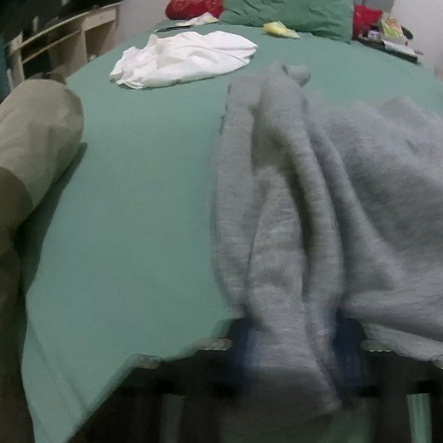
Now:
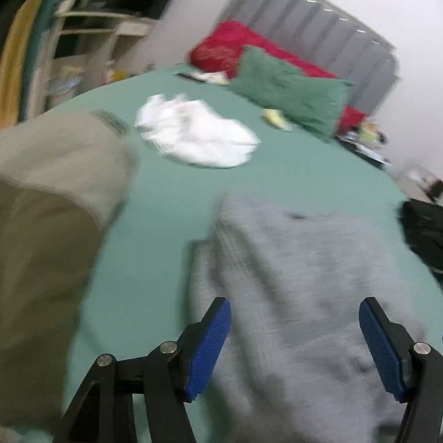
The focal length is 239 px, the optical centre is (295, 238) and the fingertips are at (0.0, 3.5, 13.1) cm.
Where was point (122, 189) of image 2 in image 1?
[74, 133]
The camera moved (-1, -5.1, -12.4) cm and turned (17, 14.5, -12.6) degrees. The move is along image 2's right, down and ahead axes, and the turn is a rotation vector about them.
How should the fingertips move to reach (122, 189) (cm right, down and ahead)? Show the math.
In image 1: (74, 133)
Lens distortion: too large to triangulate
Depth by eye ≈ 22.1 cm
Right of the camera ≈ -20.2 cm
Down from the camera ≈ -5.8 cm
Offset = (right, down, depth) − fingertips = (-20.2, -5.8, 22.1) − (0.0, 3.5, 13.1) = (-20.2, -9.3, 9.0) cm
If I closed now, would that point be between the fingertips? no
